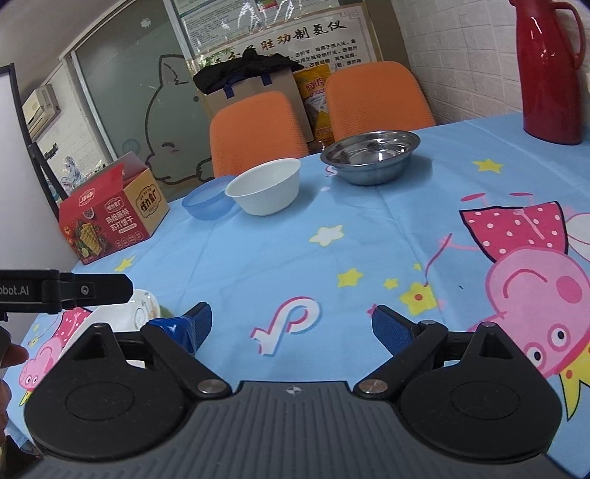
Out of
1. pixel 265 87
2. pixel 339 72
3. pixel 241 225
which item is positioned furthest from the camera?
pixel 265 87

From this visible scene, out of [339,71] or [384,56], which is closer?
[339,71]

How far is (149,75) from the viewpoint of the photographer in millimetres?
1210

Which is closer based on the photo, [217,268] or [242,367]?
[242,367]

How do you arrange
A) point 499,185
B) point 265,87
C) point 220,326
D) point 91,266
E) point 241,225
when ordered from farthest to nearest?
point 265,87
point 91,266
point 241,225
point 499,185
point 220,326

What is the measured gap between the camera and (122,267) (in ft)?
1.34

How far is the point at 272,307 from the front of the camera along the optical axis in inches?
9.19

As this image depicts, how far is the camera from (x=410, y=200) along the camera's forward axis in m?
0.30

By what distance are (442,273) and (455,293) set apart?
0.02m

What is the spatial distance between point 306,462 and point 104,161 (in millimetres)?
2069

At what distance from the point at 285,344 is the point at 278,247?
0.13 metres

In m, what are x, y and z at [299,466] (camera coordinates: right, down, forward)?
(0.001, 0.037, 0.034)

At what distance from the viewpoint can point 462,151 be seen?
1.162ft

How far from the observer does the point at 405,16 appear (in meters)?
0.85

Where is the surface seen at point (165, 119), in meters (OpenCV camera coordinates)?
(-0.756, -0.701, 1.374)

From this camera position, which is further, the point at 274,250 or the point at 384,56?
the point at 384,56

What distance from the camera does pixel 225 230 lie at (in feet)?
1.26

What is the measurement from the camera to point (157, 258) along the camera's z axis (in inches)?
15.19

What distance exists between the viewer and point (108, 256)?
1.563ft

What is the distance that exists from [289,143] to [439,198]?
0.69 metres

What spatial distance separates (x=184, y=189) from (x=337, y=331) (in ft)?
5.39

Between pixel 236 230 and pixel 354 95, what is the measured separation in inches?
28.98

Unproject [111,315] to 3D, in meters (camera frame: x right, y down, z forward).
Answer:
(-0.207, 0.086, 0.253)
